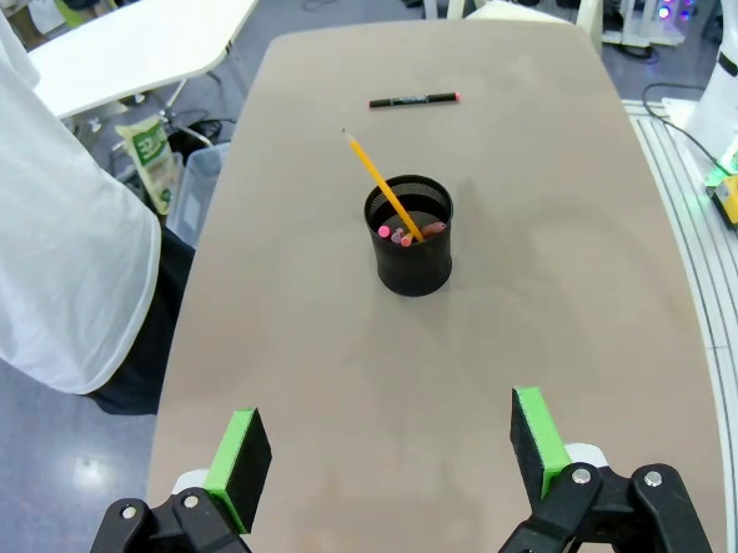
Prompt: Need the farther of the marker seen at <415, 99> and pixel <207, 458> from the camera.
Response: I think the marker seen at <415, 99>.

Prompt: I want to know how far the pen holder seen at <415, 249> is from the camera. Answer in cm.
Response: Its depth is about 40.1 cm.

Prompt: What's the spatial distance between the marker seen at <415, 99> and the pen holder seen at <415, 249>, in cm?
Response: They're about 33.2 cm apart.

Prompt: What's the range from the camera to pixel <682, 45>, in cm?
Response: Maybe 218.4 cm.

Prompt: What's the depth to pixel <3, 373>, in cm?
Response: It's about 166.6 cm away.

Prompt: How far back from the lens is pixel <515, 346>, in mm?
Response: 436 mm, roughly.

